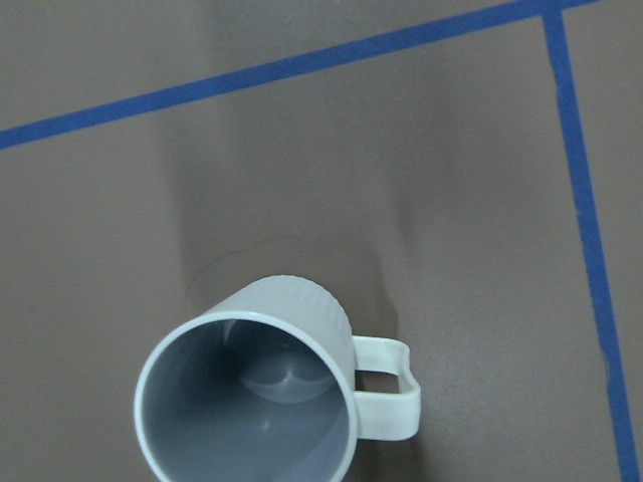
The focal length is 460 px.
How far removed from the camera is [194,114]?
26.0cm

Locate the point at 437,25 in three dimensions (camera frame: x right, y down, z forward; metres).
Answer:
(0.060, -0.113, 0.244)

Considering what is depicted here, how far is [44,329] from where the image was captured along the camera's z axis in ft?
0.922

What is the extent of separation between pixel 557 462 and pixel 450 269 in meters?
0.126

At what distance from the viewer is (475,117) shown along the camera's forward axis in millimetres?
247

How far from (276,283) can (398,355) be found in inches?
2.88

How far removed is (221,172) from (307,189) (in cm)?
5.0

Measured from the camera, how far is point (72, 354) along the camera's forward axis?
28.1cm

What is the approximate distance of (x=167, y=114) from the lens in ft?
0.859

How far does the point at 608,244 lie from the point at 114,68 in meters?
0.288

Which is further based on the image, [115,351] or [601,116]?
[115,351]

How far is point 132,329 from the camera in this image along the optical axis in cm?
27.7

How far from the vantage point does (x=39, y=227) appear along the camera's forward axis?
0.275 metres

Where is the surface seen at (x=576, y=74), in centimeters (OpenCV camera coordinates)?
(13.2, -8.6, 24.1)

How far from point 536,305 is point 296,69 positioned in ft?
0.602

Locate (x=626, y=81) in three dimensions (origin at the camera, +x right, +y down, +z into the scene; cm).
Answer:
(15.7, -8.1, 23.9)

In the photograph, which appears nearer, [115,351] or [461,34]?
[461,34]

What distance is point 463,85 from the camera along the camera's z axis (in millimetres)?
246

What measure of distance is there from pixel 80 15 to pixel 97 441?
0.826 ft

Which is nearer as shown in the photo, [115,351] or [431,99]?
[431,99]

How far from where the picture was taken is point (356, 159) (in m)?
0.255
